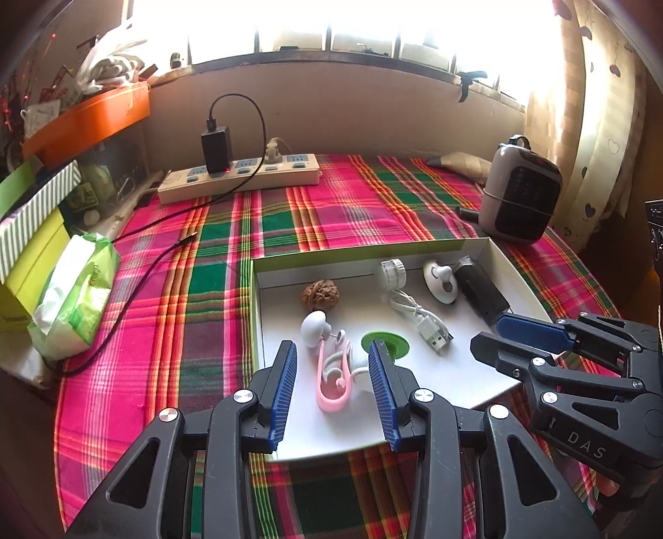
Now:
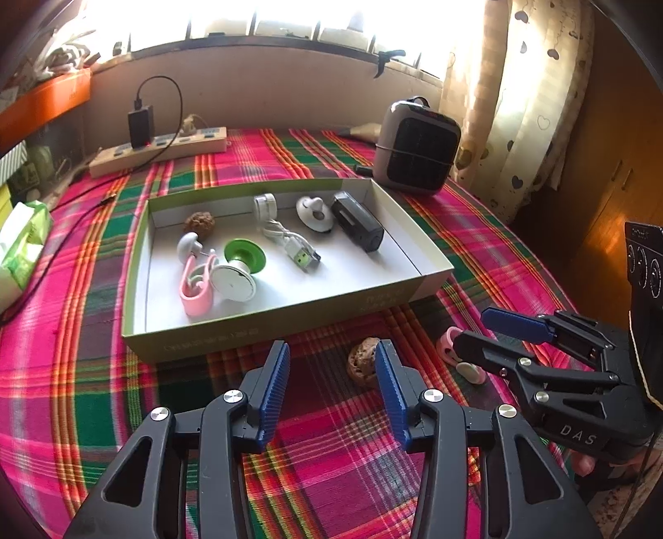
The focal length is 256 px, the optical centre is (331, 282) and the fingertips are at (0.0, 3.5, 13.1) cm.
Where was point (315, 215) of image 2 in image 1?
[444, 286]
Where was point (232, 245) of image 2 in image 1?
[375, 335]
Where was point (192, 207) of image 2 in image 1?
[306, 270]
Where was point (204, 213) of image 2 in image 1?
[327, 284]
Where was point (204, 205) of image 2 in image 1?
[321, 269]
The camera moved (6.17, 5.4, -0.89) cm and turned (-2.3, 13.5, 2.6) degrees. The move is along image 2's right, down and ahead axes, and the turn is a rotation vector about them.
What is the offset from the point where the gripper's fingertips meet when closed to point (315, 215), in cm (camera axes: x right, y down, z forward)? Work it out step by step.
Match in image 1: (444, 286)
Lens distortion: too large to triangulate
Estimated depth ≈ 23.1 cm
Right of the camera ≈ -1.5 cm
Down from the camera ≈ -6.2 cm
Offset = (right, down, depth) − fingertips = (-1.5, -6.2, 23.1) − (0.0, 3.5, 13.1) = (-1.5, -9.7, 10.0) cm
Between the fingers? no
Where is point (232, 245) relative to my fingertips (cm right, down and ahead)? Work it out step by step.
Match in image 1: (375, 335)
Lens distortion: too large to triangulate
Estimated depth ≈ 17.2 cm
Right of the camera ≈ -7.1 cm
Down from the camera ≈ -2.6 cm
Offset = (right, down, depth) − fingertips = (-7.1, -2.6, 17.2) − (0.0, 3.5, 13.1) = (-7.1, -6.1, 4.1) cm
Between the fingers? no
